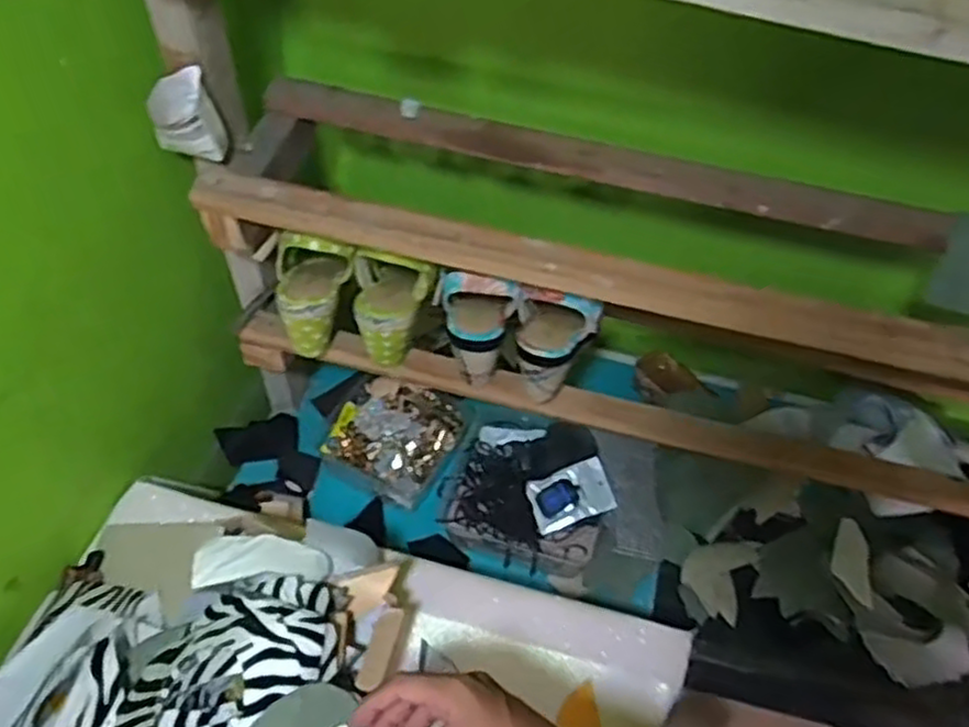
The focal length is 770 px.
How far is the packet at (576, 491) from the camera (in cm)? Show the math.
Endpoints: (532, 512), (609, 481)
True size ≈ 10.3 cm
Size in the image = √((609 − 532)² + (512 − 481)²) = 83 px
Distance = focal length × true size ÷ size in the image = 770 × 10.3 ÷ 83 = 95.6 cm
